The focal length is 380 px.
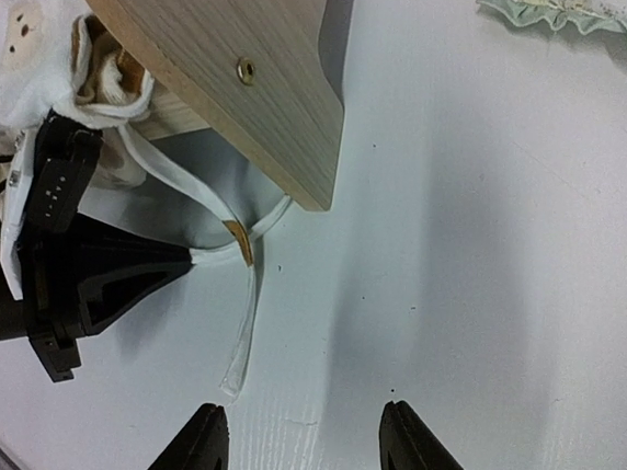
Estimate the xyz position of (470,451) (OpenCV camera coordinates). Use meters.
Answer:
(0.076, 0.105, 0.150)

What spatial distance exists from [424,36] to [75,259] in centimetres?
26.9

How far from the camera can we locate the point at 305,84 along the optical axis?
0.617 feet

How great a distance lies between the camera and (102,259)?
0.598 ft

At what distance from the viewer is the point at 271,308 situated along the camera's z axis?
21.1 cm

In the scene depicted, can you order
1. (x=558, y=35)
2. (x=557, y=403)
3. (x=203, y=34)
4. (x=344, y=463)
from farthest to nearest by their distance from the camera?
1. (x=558, y=35)
2. (x=344, y=463)
3. (x=557, y=403)
4. (x=203, y=34)

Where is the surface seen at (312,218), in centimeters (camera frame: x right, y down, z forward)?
(0.0, -1.0, 22.1)

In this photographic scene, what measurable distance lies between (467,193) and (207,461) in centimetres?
17.8

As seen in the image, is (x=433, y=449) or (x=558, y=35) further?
(x=558, y=35)

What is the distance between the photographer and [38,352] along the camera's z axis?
0.474 ft

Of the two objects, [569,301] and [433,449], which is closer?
[433,449]

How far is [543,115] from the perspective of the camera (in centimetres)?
19.2

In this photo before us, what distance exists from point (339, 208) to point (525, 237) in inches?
4.16

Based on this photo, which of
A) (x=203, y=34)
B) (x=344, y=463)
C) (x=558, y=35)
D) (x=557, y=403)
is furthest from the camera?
(x=558, y=35)

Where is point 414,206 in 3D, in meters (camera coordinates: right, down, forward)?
(0.056, -0.016, 0.202)

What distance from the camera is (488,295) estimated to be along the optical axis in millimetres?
174

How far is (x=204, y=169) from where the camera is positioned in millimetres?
263

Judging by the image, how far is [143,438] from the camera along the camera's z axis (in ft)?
0.682

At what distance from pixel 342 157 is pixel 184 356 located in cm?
15.9

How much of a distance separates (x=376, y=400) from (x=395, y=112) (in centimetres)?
17.0

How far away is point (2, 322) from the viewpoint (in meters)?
0.148

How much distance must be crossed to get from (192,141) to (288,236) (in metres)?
0.122

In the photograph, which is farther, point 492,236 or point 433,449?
point 492,236
